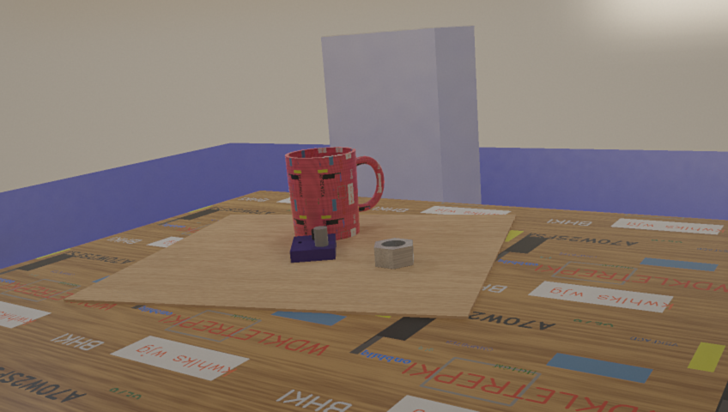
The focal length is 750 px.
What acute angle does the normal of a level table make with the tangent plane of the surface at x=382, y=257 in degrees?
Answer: approximately 0°
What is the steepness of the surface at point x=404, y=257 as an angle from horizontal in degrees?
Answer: approximately 90°
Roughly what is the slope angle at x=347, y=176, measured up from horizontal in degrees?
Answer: approximately 89°
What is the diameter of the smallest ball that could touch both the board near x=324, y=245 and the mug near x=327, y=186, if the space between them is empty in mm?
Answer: approximately 15 millimetres
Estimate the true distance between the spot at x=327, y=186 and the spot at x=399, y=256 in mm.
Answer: approximately 151 millimetres
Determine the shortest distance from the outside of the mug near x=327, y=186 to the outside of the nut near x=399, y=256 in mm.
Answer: approximately 103 millimetres
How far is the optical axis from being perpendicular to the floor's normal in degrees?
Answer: approximately 12°
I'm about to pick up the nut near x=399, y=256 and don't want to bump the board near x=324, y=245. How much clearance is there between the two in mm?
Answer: approximately 45 millimetres
